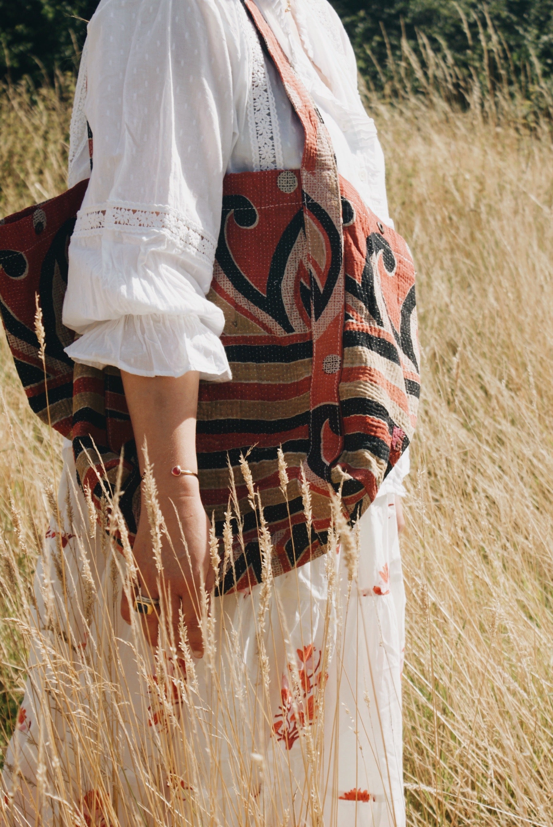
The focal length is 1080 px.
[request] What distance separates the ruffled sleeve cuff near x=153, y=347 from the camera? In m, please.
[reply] Around 1.042 m.
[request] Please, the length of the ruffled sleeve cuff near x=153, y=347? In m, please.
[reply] It measures roughly 0.155 m.
